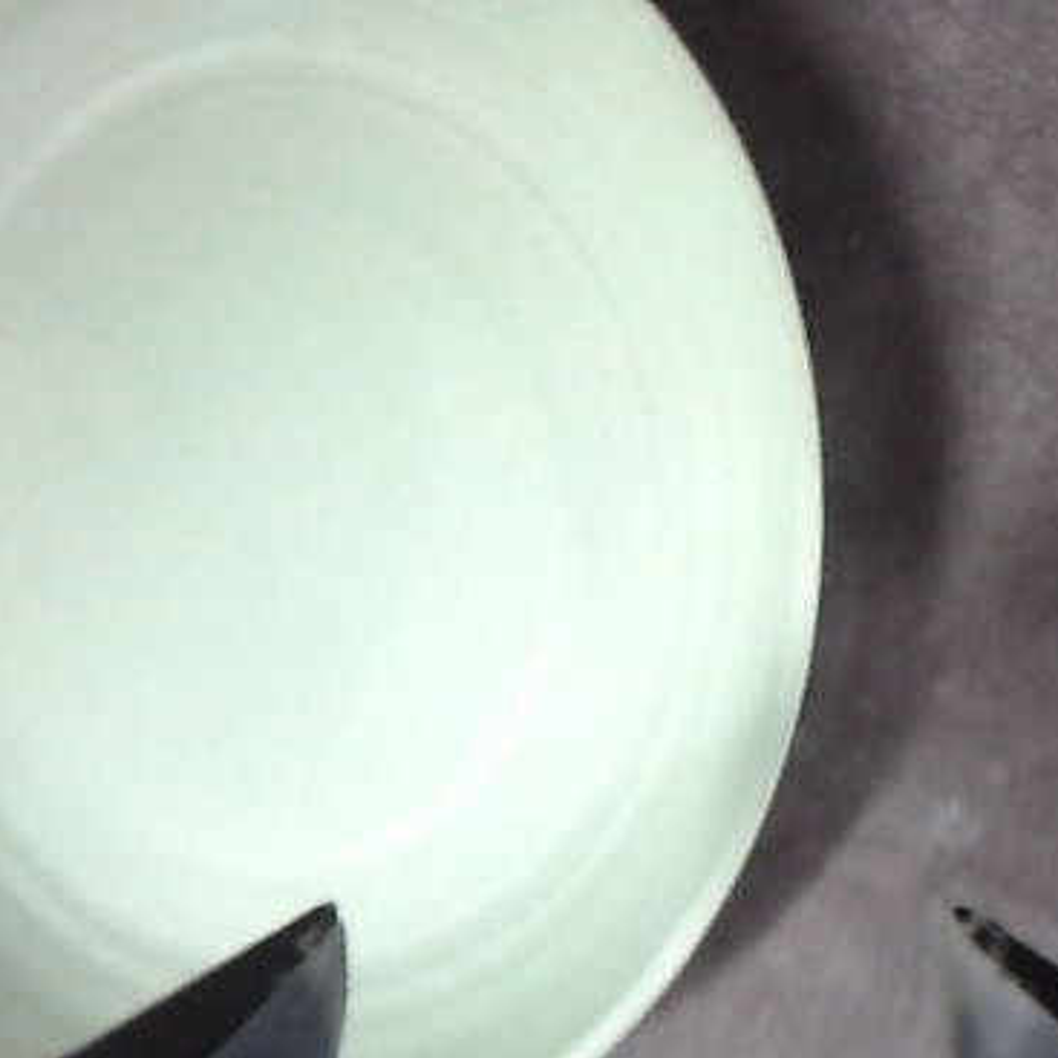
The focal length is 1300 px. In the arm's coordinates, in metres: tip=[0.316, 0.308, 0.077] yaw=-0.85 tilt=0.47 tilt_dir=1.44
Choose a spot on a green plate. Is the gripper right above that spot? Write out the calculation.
Green plate: at (237, 520)
Where the gripper would land: (742, 887)
Offset right in the image: about -0.090 m
Offset up in the image: about 0.052 m
Image right, in the arm's axes = (cos(yaw), sin(yaw)) = (cos(-0.85), sin(-0.85)) = (0.660, -0.751)
Image up, in the arm's axes = (-sin(yaw), cos(yaw)) = (0.751, 0.660)
Move = offset right * image right + offset up * image up = -0.090 * (0.660, -0.751) + 0.052 * (0.751, 0.660) = (-0.020, 0.102) m
New position = tip + move = (0.316, 0.308) + (-0.020, 0.102) = (0.296, 0.410) m
Length of the move = sqrt((-0.020)^2 + 0.102^2) = 0.104 m
Lined up (within 0.02 m)? 0.104 >= 0.02, so no
